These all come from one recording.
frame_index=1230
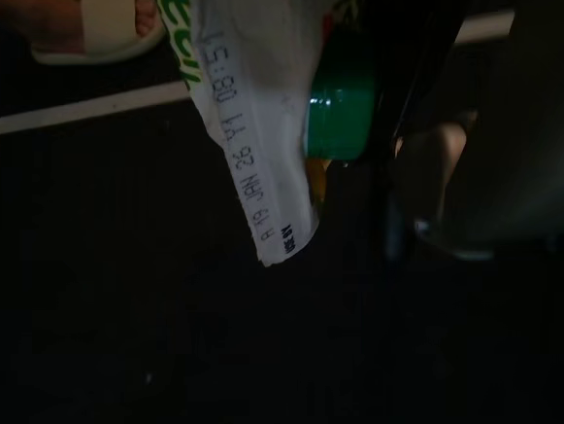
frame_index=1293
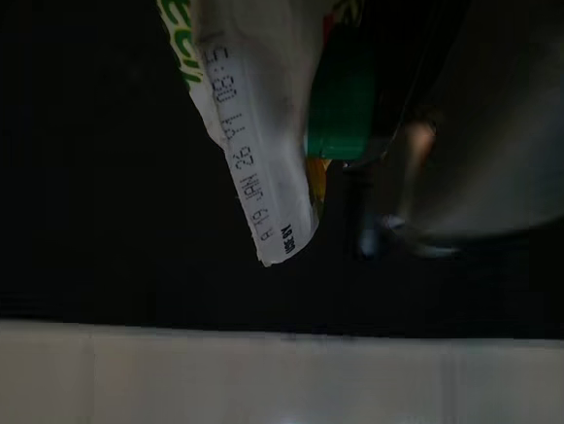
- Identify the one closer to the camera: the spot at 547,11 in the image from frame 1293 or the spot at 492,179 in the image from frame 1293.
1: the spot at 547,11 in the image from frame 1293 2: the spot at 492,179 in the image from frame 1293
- 1
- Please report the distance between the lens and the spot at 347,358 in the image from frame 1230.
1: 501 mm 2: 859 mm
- 1
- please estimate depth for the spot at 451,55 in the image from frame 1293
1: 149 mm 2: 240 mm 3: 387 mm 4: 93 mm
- 1
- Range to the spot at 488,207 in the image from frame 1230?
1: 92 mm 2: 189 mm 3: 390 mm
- 2
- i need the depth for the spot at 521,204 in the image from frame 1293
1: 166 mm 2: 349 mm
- 1
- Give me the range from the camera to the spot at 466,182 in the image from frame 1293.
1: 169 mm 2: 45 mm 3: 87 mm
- 1
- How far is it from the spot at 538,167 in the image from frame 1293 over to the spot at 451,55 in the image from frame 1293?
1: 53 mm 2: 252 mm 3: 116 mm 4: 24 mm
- 1
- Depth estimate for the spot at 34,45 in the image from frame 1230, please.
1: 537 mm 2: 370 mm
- 1
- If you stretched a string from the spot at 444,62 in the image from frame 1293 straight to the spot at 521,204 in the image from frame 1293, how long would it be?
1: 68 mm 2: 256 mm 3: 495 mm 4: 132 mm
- 1
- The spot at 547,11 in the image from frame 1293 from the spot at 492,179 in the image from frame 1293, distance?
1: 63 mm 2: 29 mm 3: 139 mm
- 1
